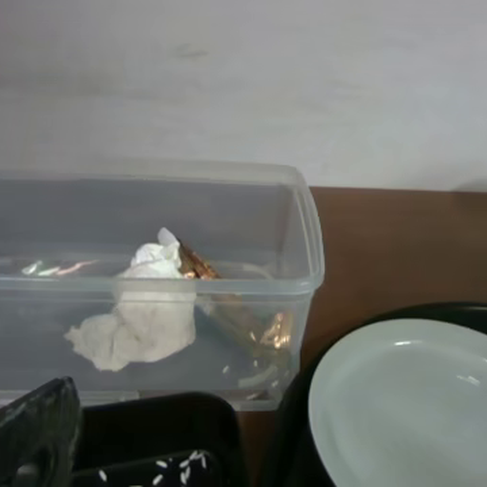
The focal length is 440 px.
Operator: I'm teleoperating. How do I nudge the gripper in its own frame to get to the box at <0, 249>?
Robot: left by 0.280 m, down by 0.112 m, forward by 0.295 m
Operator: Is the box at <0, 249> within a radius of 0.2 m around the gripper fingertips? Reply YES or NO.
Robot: NO
